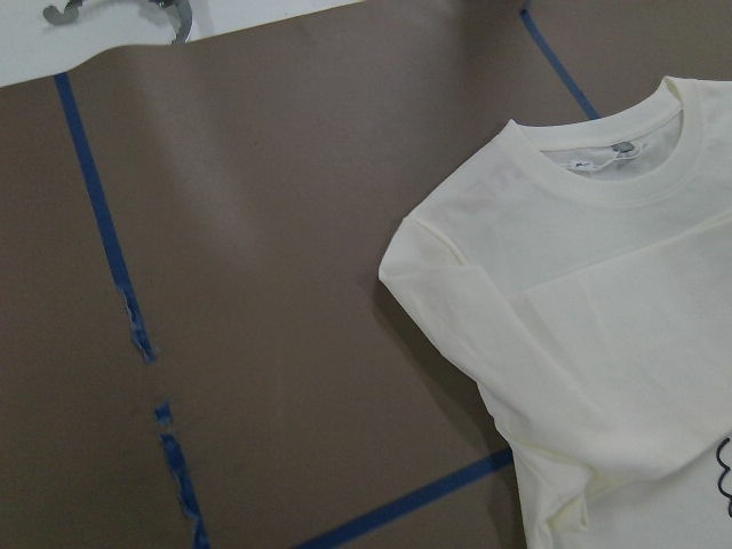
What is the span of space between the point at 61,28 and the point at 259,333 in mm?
448

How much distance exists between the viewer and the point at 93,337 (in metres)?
0.338

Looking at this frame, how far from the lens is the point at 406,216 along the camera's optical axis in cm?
39.8

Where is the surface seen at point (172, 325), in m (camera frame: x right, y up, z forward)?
(-0.127, -0.031, 0.347)

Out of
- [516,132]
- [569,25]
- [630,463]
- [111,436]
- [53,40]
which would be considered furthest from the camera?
[53,40]

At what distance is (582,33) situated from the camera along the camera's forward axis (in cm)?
49.4

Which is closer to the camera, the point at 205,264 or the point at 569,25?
the point at 205,264

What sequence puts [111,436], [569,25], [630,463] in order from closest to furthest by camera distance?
[111,436] → [630,463] → [569,25]

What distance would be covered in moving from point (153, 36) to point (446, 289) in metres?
0.439

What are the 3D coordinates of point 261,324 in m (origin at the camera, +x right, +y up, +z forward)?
(-0.070, -0.031, 0.353)

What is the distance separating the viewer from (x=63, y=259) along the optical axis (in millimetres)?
357

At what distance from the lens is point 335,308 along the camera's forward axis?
14.30 inches

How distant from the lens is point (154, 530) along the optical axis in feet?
0.984

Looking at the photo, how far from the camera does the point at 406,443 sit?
1.091ft

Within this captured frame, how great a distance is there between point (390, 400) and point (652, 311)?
0.205 m

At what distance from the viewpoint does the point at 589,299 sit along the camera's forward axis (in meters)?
0.386

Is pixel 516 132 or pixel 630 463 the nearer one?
pixel 630 463

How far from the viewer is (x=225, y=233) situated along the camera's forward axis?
0.376 meters

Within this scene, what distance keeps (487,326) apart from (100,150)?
0.309 metres

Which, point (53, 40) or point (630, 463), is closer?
point (630, 463)

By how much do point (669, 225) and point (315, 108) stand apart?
0.296 metres

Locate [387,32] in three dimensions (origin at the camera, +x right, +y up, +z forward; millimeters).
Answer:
(18, 216, 468)

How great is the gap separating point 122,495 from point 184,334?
0.100 metres
